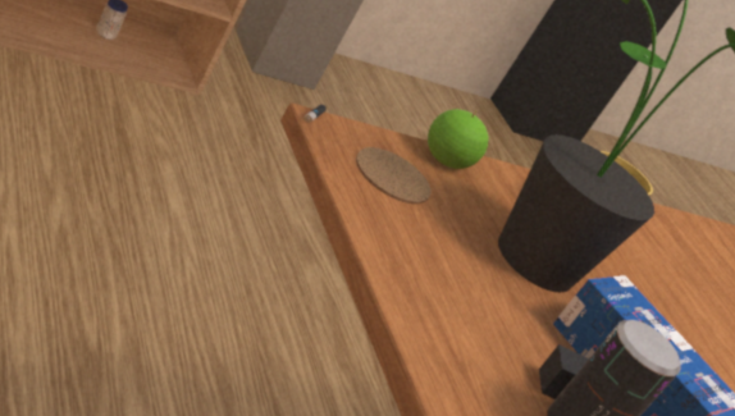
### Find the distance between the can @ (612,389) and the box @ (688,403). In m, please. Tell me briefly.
About 0.136 m.

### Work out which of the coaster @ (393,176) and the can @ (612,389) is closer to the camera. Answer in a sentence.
The can is closest.

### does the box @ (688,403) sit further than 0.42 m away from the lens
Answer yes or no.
Yes.

